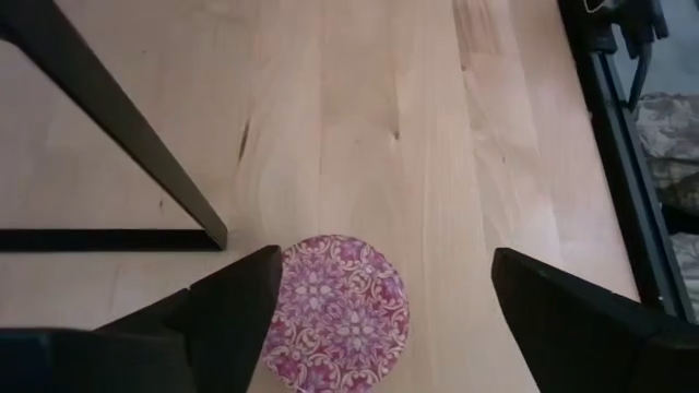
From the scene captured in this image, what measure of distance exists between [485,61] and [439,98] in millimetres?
53

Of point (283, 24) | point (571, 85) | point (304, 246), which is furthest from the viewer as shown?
point (571, 85)

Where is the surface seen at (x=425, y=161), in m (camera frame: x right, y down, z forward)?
(0.044, -0.024, 0.215)

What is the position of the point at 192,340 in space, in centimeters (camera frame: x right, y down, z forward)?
(-2.7, 2.4, 6.0)

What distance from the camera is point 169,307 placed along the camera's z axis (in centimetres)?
6.6

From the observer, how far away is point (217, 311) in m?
0.068

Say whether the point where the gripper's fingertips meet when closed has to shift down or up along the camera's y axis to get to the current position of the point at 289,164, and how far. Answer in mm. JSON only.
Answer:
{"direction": "up", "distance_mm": 39}

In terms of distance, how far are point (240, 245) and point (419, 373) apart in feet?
0.361

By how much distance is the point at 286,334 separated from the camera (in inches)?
5.15

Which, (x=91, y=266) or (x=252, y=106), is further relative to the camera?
(x=252, y=106)

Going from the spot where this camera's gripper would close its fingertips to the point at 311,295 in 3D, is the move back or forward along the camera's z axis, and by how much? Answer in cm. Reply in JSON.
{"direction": "forward", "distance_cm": 2.8}

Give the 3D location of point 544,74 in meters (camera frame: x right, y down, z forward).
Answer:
(0.141, -0.092, 0.257)

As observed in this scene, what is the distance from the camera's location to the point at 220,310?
0.227 ft

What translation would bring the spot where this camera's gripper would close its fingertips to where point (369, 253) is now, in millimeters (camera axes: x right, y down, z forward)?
(-3, 3, 37)

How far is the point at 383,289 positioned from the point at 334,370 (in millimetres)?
35

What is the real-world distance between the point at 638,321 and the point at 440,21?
24.7 cm

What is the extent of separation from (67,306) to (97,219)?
0.041m

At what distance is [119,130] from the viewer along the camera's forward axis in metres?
0.073

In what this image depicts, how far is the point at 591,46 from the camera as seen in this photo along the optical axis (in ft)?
0.860

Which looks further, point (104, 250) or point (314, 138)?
point (314, 138)

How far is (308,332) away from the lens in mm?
133

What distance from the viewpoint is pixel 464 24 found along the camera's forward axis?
0.259 meters

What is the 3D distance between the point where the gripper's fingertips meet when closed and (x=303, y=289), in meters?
0.043

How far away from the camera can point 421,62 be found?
24.0 centimetres

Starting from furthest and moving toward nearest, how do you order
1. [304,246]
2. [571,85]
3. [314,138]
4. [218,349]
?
[571,85] > [314,138] > [304,246] > [218,349]

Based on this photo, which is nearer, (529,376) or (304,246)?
(304,246)

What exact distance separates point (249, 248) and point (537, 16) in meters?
0.279
